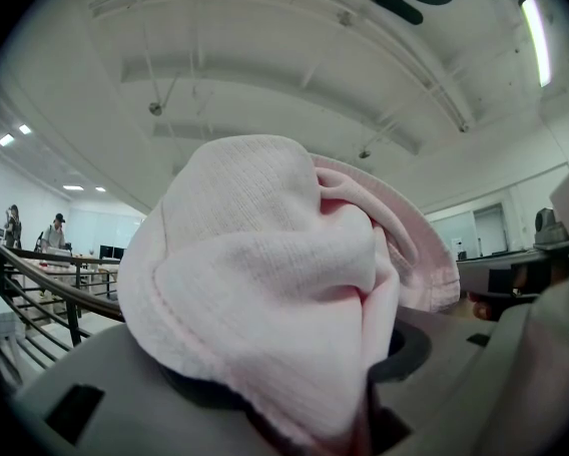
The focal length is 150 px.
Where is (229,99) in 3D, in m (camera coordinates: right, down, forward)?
(-0.934, -2.084, 1.970)

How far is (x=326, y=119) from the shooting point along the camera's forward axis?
7.492ft

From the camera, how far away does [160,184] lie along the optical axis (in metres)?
3.28

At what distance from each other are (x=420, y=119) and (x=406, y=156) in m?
1.12

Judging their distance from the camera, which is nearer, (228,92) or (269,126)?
(228,92)

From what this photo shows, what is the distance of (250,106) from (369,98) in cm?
192.8

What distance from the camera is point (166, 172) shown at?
11.159 feet

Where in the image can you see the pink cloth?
[275,301]

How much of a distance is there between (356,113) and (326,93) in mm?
623

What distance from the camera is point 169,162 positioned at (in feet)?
11.11

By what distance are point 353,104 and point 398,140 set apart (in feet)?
4.21

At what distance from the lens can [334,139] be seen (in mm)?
2751

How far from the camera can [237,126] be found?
8.491 ft

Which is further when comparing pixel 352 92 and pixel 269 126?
pixel 269 126

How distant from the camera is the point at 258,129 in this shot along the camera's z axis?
8.766 ft

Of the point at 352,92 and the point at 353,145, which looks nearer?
the point at 352,92

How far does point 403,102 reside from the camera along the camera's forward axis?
60.94 inches

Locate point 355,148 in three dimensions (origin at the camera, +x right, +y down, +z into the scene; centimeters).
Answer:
(154.9, -177.0, 291.0)
